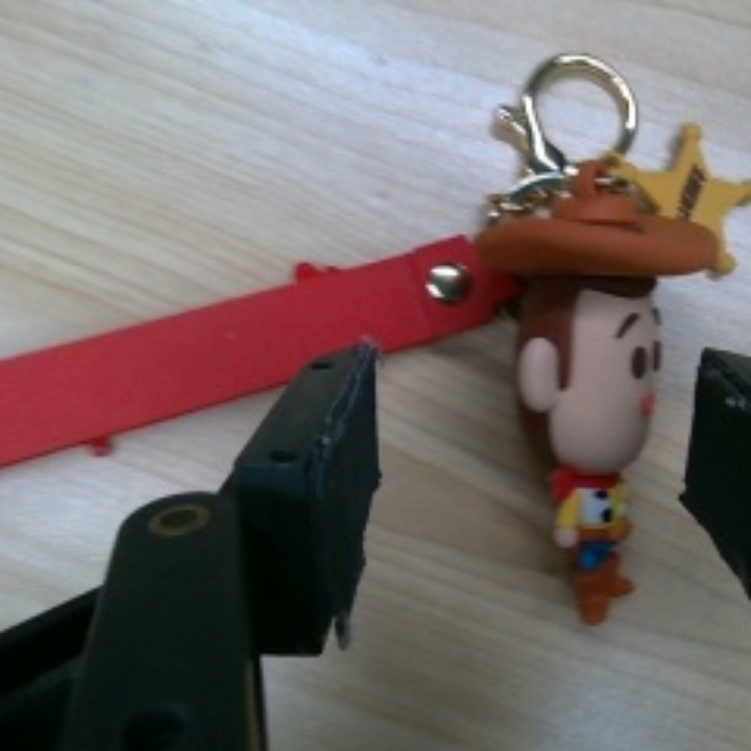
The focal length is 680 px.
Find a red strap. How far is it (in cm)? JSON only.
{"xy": [29, 405], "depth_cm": 11.1}
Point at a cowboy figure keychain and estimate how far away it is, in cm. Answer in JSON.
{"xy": [577, 236], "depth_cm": 8.3}
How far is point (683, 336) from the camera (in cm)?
13.3
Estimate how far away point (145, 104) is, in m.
0.126
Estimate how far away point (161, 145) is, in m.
0.126
